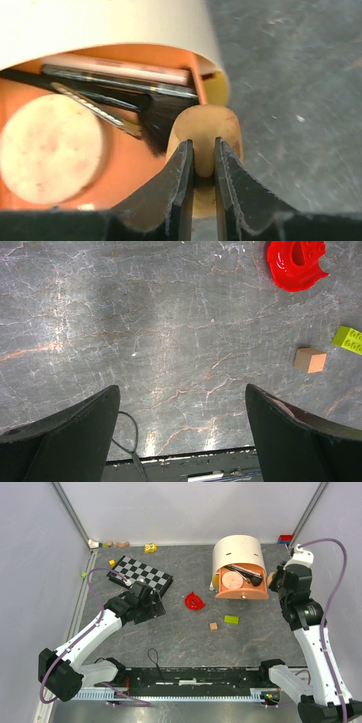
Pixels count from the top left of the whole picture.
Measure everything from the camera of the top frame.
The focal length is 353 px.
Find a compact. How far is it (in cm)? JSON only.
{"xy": [50, 147], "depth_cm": 28.0}
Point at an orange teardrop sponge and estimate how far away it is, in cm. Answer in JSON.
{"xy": [207, 128], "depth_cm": 15.2}
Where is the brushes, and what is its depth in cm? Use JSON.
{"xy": [109, 98], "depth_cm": 28.7}
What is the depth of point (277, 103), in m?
0.468
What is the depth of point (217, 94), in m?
0.326
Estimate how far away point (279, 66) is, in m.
0.485
